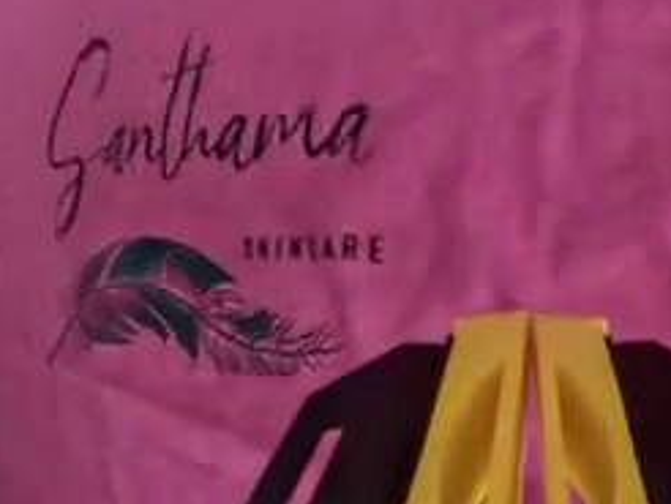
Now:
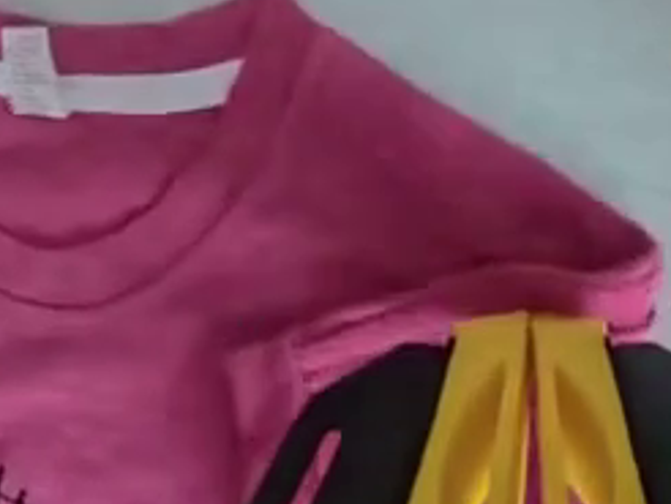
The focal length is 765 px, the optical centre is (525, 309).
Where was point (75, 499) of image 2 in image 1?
[260, 10]
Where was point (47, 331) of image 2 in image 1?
out of view
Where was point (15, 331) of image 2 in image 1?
out of view
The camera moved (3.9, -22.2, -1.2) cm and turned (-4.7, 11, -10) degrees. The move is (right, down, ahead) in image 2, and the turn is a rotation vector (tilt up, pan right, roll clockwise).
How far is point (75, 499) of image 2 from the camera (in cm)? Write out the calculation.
In image 1: (260, 10)
Lens distortion: too large to triangulate
Depth by eye ≈ 24.6 cm
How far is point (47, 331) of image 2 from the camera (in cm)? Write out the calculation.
In image 1: out of view, so can't triangulate
Depth by eye ≈ 24.3 cm
